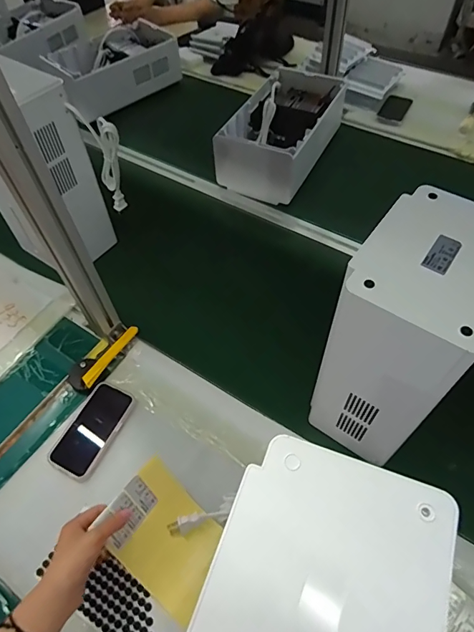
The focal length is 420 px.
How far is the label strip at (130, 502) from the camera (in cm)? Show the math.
Edge pixels: (152, 491), (108, 543)
Actual size across the view ≈ 8.9 cm
Apparent size = √((152 - 108)² + (543 - 491)²) = 68 px
Depth = focal length · actual size / apparent size = 420 · 8.9 / 68 = 55.0 cm
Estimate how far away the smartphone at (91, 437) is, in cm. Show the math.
Edge pixels: (119, 389), (64, 472)
Actual size across the view ≈ 16.1 cm
Apparent size = √((119 - 64)² + (472 - 389)²) = 100 px
Depth = focal length · actual size / apparent size = 420 · 16.1 / 100 = 67.6 cm
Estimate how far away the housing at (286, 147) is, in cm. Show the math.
Edge pixels: (314, 73), (236, 193)
Actual size across the view ≈ 35.1 cm
Apparent size = √((314 - 236)² + (193 - 73)²) = 143 px
Depth = focal length · actual size / apparent size = 420 · 35.1 / 143 = 103.1 cm
